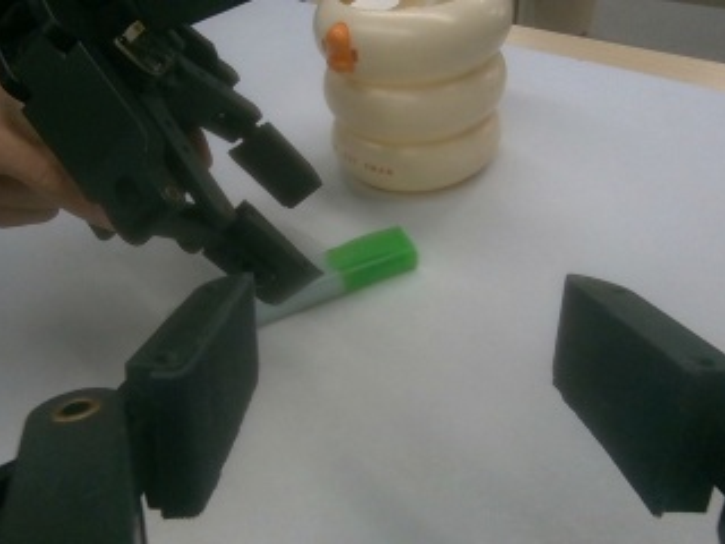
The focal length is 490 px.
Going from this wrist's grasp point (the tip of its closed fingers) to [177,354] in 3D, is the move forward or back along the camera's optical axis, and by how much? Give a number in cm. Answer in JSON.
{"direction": "back", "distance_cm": 4.2}

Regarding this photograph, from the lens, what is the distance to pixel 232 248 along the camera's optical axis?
172 mm

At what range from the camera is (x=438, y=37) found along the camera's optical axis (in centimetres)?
22.4

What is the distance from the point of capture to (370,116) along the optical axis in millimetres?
257

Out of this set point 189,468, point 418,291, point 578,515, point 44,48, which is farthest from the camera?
point 418,291

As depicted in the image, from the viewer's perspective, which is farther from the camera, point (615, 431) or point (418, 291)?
point (418, 291)

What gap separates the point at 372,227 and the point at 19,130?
16.3 centimetres

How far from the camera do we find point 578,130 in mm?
321

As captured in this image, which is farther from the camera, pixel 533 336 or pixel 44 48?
pixel 533 336

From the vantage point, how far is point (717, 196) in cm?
26.4

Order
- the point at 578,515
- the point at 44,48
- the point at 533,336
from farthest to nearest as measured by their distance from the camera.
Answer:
the point at 533,336
the point at 578,515
the point at 44,48

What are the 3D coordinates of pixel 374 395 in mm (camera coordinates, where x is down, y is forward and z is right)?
(50, 199, 5)

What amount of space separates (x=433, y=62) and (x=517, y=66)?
20.0 cm

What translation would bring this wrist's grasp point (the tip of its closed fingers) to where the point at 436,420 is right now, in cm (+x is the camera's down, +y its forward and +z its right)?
(5.0, 7.6, 2.0)

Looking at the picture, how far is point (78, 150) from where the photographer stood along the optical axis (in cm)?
14.6

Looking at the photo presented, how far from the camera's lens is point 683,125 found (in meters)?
0.315

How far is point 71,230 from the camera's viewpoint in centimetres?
29.7

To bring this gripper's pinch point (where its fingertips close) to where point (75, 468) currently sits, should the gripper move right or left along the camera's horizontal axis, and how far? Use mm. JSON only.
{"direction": "left", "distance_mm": 40}

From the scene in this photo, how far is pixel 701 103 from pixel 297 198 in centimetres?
28.4

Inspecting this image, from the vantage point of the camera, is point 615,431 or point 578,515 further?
point 578,515

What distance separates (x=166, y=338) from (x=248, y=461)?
0.126m

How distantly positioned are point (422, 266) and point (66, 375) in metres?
0.173

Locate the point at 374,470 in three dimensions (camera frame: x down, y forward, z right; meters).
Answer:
(0.071, 0.177, 0.004)

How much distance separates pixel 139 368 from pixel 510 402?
6.17 inches

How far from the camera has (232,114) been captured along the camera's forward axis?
21.3 centimetres

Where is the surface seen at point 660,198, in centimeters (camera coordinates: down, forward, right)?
(-4.0, 26.6, 16.2)

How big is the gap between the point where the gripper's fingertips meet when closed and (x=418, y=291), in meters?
0.125
